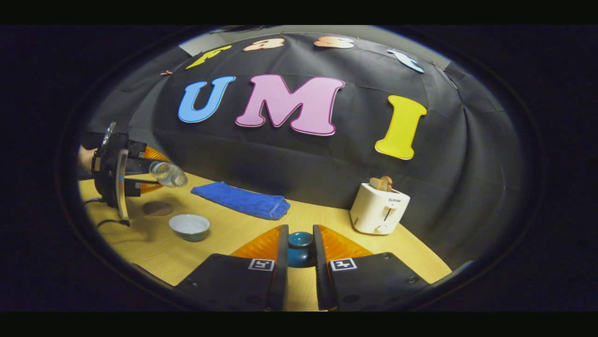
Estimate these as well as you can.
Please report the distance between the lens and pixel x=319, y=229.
About 5.2 in.
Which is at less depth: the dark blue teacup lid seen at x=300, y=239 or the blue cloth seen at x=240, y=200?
The dark blue teacup lid.
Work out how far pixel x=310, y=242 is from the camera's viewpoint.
About 4.6 in.
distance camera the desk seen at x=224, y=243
About 8.9 in.
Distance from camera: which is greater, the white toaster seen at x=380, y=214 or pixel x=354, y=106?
Pixel x=354, y=106.
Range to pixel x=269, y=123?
About 18.2 in.
